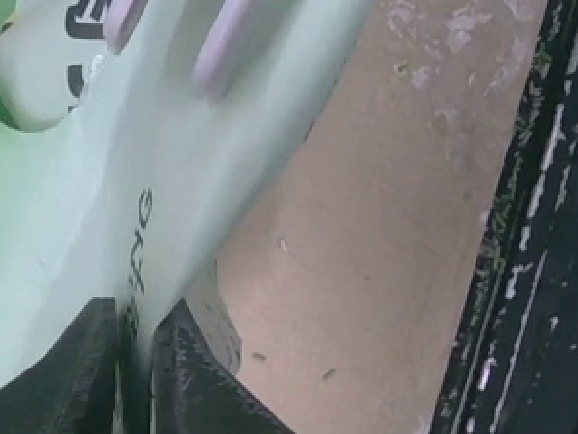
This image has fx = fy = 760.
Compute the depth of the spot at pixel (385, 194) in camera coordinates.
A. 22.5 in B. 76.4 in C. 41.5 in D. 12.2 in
D. 12.2 in

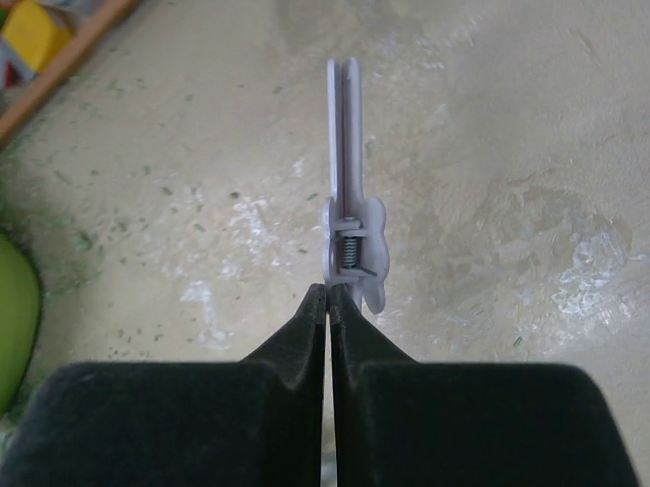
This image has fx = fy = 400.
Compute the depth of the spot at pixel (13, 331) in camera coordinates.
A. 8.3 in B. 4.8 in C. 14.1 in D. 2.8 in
C. 14.1 in

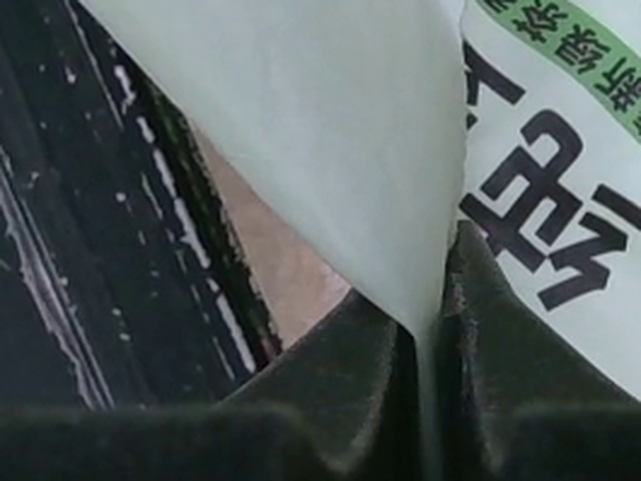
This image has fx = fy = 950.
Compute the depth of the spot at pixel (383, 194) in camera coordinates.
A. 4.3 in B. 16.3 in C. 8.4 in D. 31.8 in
A. 4.3 in

